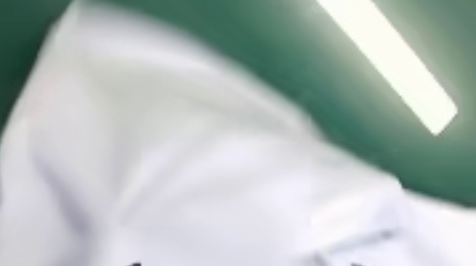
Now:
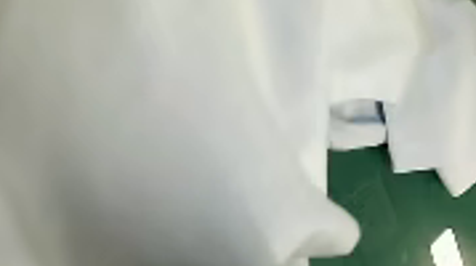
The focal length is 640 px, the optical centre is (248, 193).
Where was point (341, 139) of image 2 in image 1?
out of view
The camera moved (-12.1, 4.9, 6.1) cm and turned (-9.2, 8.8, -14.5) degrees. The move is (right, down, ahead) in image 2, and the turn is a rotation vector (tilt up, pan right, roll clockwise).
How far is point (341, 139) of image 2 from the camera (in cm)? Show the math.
Match in image 1: out of view, so can't triangulate
Depth by eye ≈ 40.6 cm
